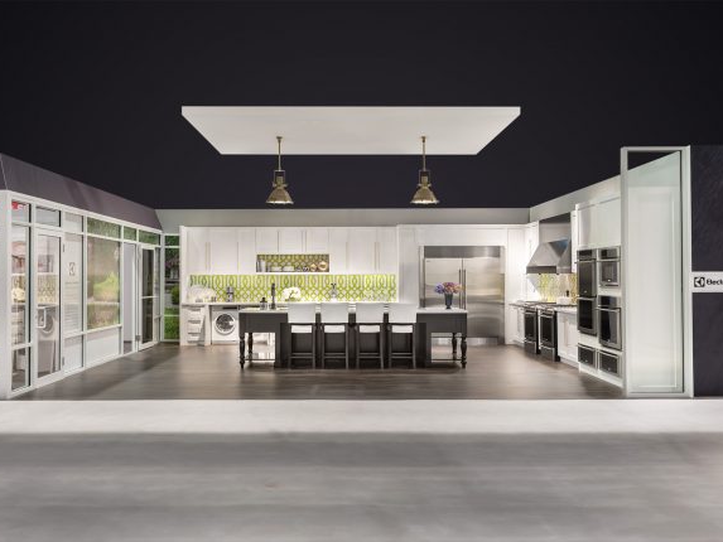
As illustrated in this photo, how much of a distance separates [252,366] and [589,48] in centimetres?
768

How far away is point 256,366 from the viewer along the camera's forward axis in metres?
8.43

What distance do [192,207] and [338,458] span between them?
8525 millimetres

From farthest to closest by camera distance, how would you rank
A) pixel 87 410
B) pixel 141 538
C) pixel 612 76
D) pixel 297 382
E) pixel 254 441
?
pixel 612 76 > pixel 297 382 > pixel 87 410 > pixel 254 441 > pixel 141 538

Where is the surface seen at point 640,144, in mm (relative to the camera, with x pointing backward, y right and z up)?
(-10570, 4932, 2244)

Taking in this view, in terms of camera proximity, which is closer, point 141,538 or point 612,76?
point 141,538

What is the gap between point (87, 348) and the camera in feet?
26.7

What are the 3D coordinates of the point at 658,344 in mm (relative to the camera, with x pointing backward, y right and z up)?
(-6224, 3086, -769)

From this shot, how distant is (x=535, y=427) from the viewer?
16.1 ft

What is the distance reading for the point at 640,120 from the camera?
1057cm

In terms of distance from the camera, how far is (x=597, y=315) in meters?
7.40

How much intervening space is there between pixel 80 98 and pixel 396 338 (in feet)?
23.7

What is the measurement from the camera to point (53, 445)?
4358mm

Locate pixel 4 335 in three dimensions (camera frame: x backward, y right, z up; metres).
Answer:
(-6.02, -3.68, -0.67)

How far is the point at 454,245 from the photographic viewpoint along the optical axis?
11.3 meters

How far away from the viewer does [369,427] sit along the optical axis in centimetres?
488

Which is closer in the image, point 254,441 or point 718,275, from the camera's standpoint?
point 254,441

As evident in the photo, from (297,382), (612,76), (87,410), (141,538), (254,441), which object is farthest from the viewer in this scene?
(612,76)

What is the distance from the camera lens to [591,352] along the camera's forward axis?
7628 mm

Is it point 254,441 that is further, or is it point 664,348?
point 664,348

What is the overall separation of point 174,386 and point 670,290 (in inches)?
217

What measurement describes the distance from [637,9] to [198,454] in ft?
32.6

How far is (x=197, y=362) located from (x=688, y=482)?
269 inches
